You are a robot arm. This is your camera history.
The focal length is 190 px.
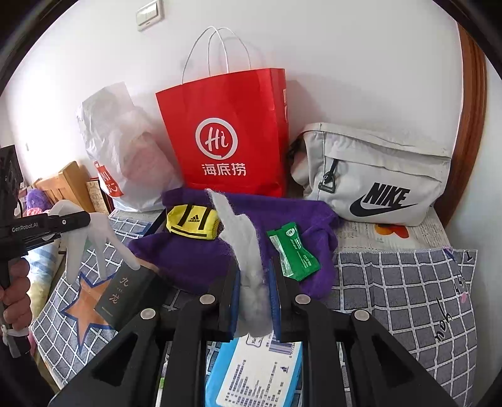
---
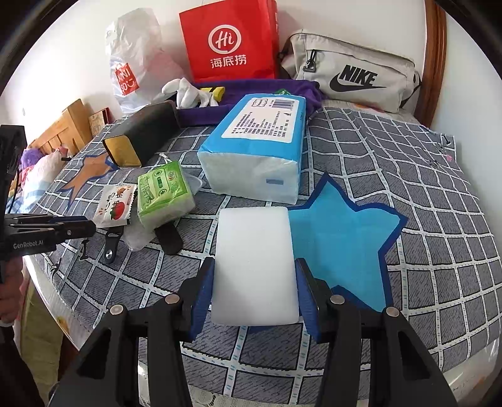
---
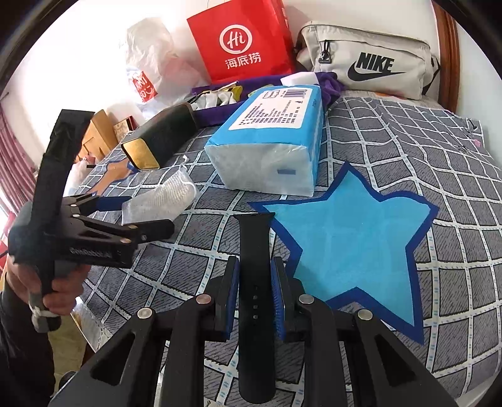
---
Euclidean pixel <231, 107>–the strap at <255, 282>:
27 cm
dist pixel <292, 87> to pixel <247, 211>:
17 cm
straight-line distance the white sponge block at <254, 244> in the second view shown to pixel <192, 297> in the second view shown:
5 cm
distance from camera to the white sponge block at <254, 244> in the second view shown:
12 cm
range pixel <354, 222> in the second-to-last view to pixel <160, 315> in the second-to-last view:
16 cm
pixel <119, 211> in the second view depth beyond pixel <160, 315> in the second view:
11 cm
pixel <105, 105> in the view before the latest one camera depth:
60 cm
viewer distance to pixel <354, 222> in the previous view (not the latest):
16 cm
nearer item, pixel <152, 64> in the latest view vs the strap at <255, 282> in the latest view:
the strap at <255, 282> in the latest view
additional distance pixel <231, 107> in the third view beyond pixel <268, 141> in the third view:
14 cm
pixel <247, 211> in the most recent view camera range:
16 cm
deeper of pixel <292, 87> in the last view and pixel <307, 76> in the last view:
pixel <307, 76> in the last view
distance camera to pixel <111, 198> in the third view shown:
19 cm
